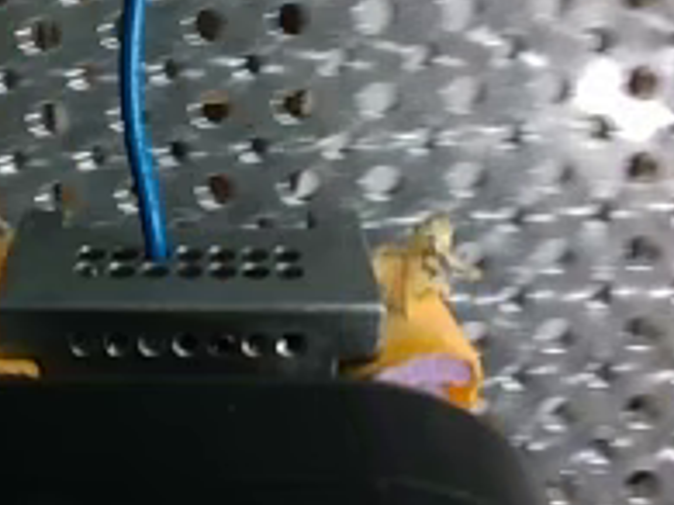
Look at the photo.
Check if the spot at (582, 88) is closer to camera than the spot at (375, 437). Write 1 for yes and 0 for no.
0
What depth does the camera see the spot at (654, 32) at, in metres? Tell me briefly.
0.263 metres, roughly.
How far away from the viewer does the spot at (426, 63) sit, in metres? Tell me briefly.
Roughly 0.252 metres from the viewpoint.
